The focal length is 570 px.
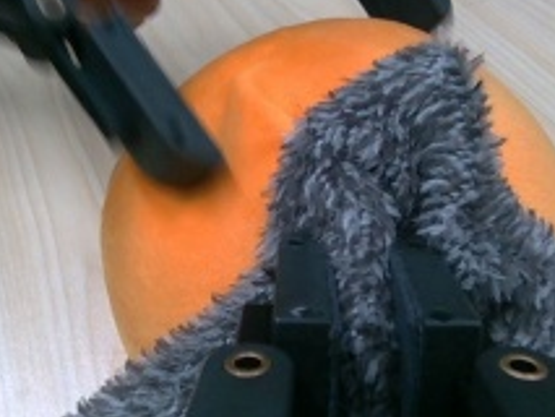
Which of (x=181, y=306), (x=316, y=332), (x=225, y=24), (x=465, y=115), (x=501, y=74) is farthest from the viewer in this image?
(x=225, y=24)

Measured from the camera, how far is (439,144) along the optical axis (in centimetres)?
9.3

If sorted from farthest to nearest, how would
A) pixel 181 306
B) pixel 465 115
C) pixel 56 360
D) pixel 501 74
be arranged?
pixel 501 74 > pixel 56 360 > pixel 181 306 > pixel 465 115

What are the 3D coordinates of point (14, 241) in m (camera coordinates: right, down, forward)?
(-0.105, 0.013, 0.229)

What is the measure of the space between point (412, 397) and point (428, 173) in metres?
0.038

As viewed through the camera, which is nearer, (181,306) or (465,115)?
(465,115)

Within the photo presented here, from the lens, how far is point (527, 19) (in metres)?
0.336

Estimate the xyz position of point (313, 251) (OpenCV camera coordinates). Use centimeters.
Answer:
(0.6, 0.7, 8.9)

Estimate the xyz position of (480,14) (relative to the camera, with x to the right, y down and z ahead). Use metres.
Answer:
(0.122, -0.116, 0.340)

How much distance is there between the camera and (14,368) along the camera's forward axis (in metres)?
0.191

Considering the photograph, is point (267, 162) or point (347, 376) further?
point (267, 162)

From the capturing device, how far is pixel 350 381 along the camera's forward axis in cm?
8.1

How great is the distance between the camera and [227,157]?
12.1 cm

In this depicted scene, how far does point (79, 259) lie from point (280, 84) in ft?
0.429

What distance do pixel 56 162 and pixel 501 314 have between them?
22.1cm

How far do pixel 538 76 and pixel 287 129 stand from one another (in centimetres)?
23.2

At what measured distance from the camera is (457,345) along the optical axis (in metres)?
0.069

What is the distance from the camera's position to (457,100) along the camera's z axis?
0.093 meters

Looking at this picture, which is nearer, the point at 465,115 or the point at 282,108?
the point at 465,115

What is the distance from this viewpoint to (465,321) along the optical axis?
0.226ft

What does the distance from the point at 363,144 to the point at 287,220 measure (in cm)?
1.8

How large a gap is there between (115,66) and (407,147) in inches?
2.46

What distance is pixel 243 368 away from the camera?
2.65 inches
